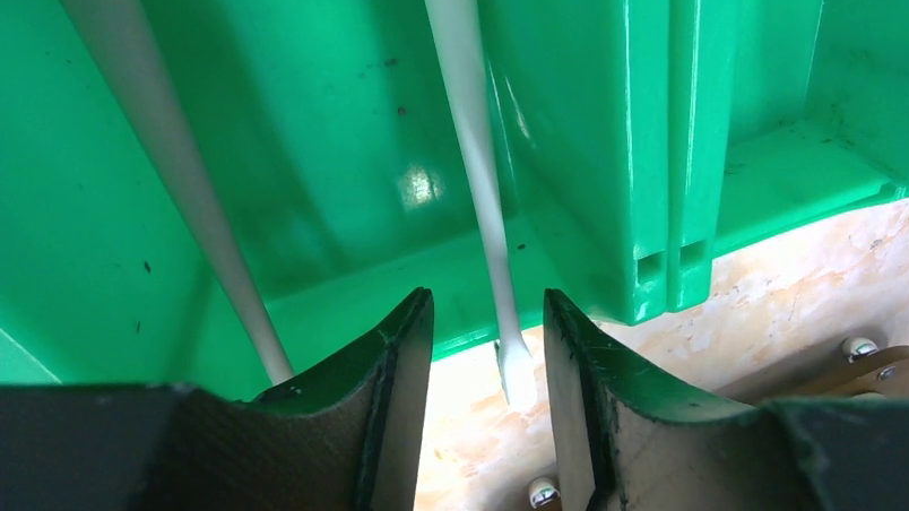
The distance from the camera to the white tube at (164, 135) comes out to 0.110 meters.
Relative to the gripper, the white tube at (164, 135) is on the left.
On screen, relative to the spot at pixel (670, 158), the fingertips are lower.
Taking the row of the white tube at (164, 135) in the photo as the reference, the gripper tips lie below it.
